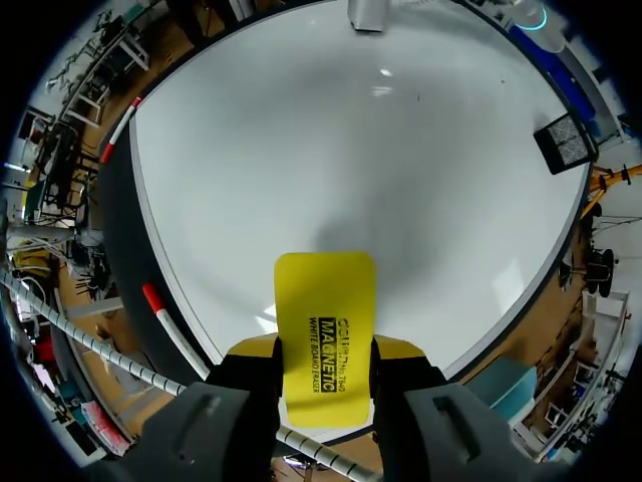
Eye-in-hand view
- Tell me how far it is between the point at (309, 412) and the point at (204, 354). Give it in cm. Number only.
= 15.8
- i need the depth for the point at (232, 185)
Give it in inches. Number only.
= 7.2
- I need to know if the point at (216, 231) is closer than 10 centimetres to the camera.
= No.
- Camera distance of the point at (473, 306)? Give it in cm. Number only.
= 16.8
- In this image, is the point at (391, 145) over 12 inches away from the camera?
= No.
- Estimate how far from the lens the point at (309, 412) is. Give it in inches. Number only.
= 3.5
